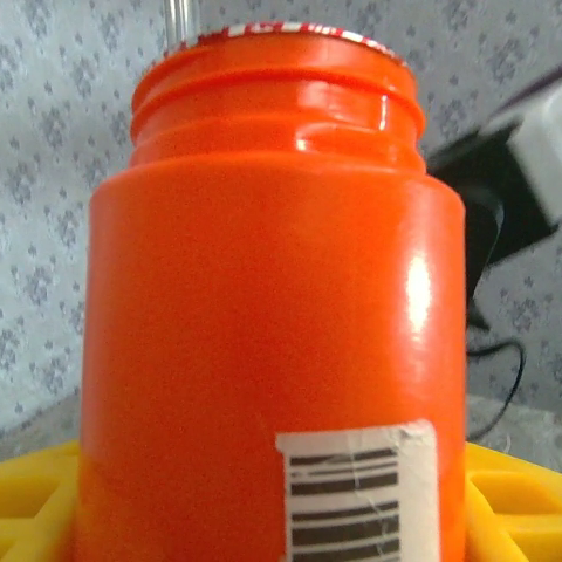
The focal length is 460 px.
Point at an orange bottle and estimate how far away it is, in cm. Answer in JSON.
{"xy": [274, 365], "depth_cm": 4.6}
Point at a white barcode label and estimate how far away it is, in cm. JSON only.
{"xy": [362, 497], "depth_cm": 4.7}
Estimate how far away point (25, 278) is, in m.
0.576
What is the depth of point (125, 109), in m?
0.694
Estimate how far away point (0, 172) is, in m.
0.537
